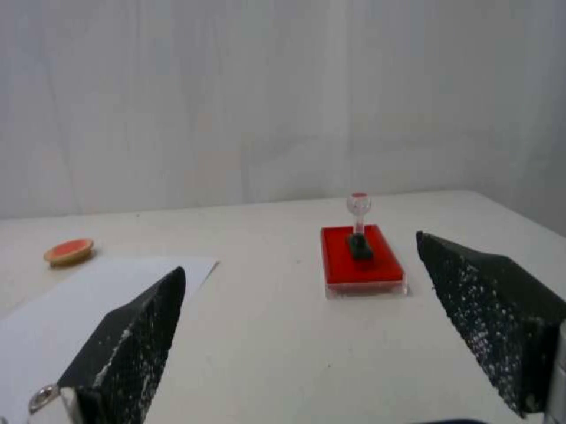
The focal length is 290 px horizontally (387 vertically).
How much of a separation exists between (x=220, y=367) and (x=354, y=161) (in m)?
0.46

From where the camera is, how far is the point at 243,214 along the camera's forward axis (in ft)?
1.92

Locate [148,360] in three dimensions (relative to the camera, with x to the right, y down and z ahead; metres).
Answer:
(-0.043, 0.035, 0.090)

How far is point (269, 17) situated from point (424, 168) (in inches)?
15.70

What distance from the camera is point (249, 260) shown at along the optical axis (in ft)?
1.36

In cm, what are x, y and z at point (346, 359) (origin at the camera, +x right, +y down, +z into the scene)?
(5.5, 9.6, 25.0)

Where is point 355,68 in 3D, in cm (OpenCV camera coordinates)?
(14.4, -22.2, 57.5)

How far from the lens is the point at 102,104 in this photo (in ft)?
2.00

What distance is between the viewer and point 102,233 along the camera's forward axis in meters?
0.55

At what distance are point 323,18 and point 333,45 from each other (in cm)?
4.2

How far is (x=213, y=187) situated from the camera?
639 millimetres

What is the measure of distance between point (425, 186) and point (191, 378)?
563 mm

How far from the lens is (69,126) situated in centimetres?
62.3

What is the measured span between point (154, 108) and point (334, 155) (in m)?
0.39

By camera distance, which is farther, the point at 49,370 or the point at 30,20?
the point at 30,20

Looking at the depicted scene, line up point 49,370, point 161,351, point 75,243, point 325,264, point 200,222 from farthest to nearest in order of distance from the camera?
point 200,222 → point 75,243 → point 325,264 → point 49,370 → point 161,351

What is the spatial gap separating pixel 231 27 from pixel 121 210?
1.304 feet

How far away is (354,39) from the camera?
56.3cm

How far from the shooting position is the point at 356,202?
0.34 metres

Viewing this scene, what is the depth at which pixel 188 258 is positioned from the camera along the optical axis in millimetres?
432

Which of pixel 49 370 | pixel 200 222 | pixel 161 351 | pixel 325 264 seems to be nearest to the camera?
pixel 161 351

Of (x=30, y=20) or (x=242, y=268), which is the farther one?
(x=30, y=20)

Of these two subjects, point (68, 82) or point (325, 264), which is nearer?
point (325, 264)
